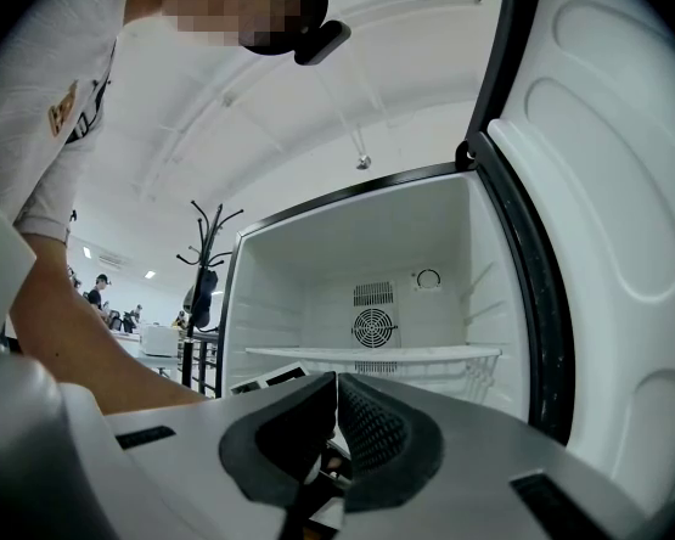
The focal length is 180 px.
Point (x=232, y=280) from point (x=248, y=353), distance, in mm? 139 mm.
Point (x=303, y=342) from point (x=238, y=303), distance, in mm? 204 mm.
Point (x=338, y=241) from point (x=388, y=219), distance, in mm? 100 mm.
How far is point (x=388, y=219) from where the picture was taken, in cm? 27.1 cm.
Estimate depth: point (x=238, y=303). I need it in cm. 30.8 cm.
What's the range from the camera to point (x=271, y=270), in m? 0.385 m.
